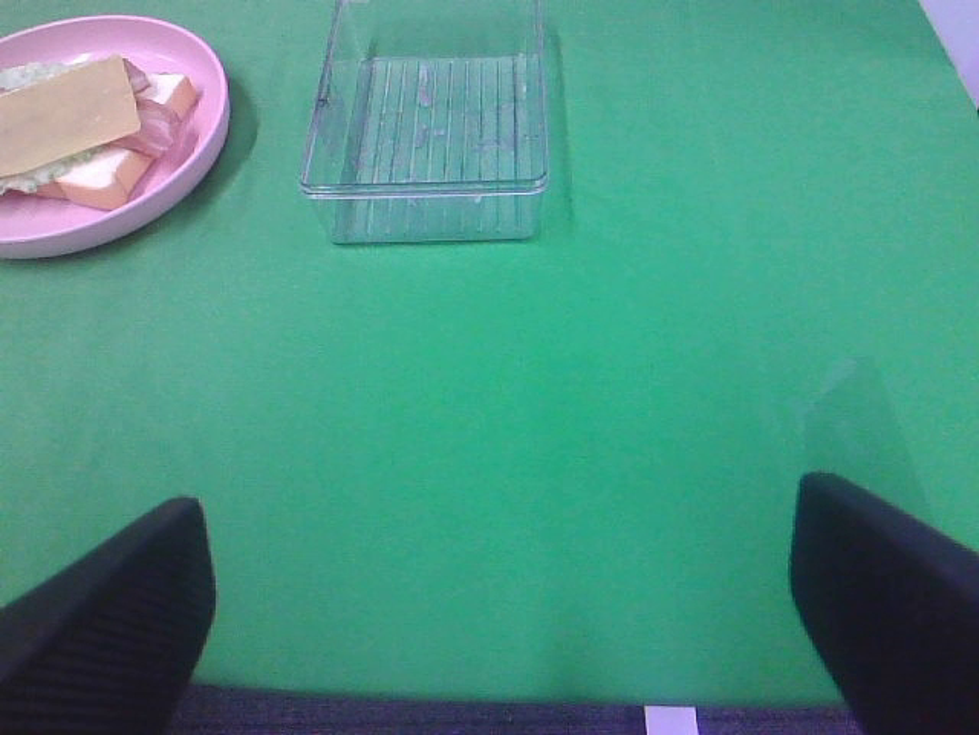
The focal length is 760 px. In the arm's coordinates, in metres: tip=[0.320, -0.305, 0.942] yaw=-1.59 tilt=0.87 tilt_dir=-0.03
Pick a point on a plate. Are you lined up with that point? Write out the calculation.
Plate: pixel (39, 228)
Where the gripper would land if lowered vertically: (471, 675)
Gap right in the image ≈ -0.251 m
Gap up in the image ≈ 0.242 m
Image right, in the arm's axes = (cos(yaw), sin(yaw)) = (cos(-1.59), sin(-1.59)) = (-0.019, -1.000)
Image up, in the arm's axes = (-sin(yaw), cos(yaw)) = (1.000, -0.019)
Move = gap right × image right + gap up × image up = -0.251 × (-0.019, -1.000) + 0.242 × (1.000, -0.019) = (0.247, 0.246) m
Goal = tip + move = (0.320, -0.305) + (0.247, 0.246) = (0.567, -0.059) m
Distance to move = √(0.247² + 0.246²) = 0.349 m
Lined up (within 0.02 m)? 0.349 ≥ 0.02, so no
